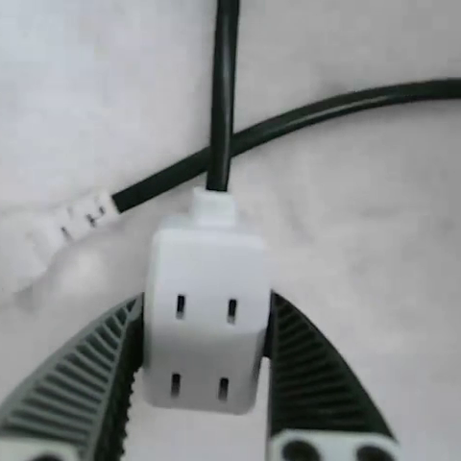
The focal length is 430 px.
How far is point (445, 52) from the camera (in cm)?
10.3
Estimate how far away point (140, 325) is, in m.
0.116
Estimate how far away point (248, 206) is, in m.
0.118
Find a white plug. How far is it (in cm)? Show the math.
Location: (206, 311)
Edge pixels: (197, 408), (217, 192)
Size in the image = sqrt((217 - 197)^2 + (408 - 192)^2) = 217 px
Actual size: about 5.4 cm
Distance = focal length * actual size / size in the image = 430 * 5.4 / 217 = 10.7 cm
